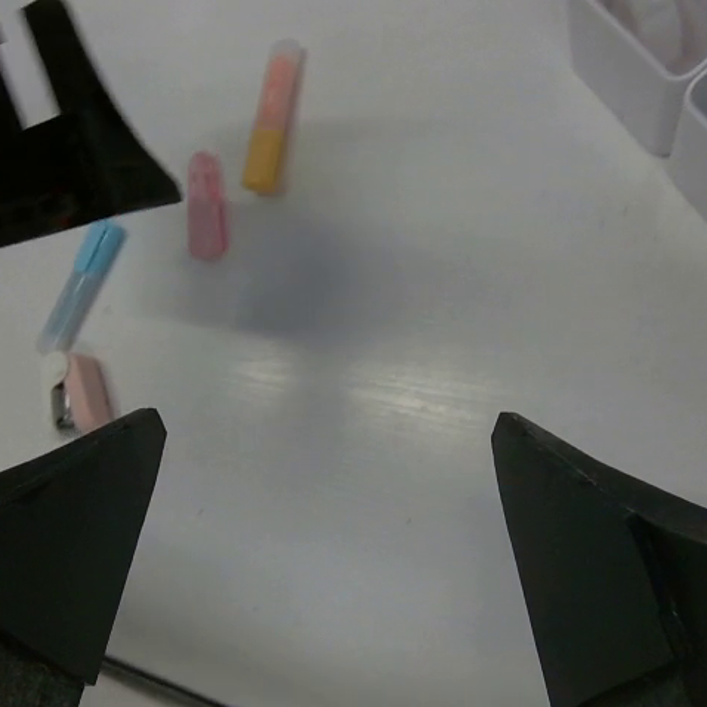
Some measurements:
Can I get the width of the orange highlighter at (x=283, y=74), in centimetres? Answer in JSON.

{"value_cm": 2.5}

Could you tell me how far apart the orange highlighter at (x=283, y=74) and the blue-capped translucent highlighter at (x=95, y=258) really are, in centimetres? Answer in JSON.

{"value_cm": 19.9}

